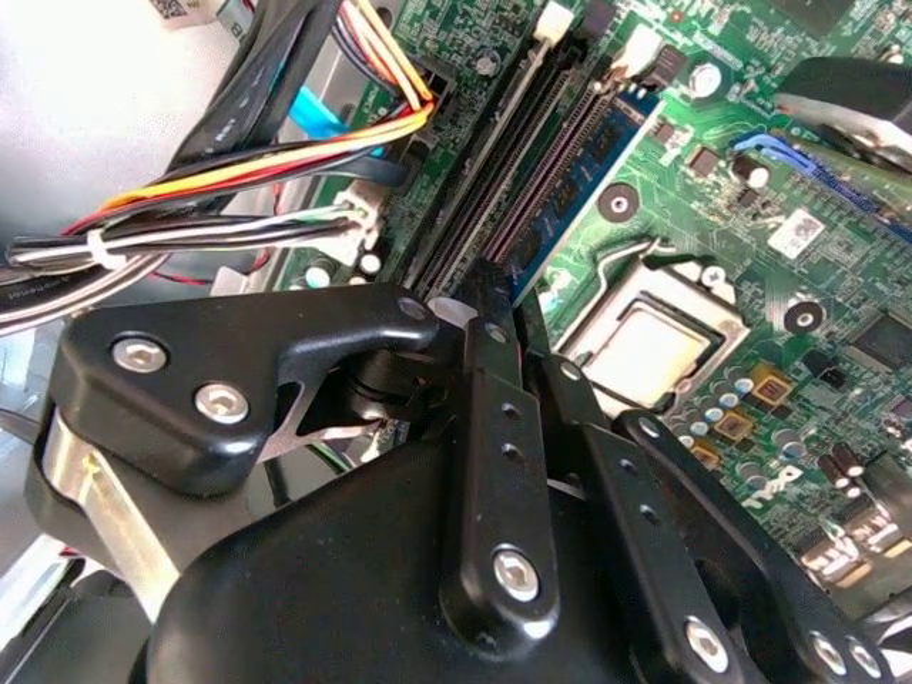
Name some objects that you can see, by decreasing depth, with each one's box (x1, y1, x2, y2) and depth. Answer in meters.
green motherboard: [380, 0, 912, 616]; 0.179 m
blue cable: [289, 87, 351, 140]; 0.126 m
multicolored cable bundle: [0, 0, 435, 333]; 0.125 m

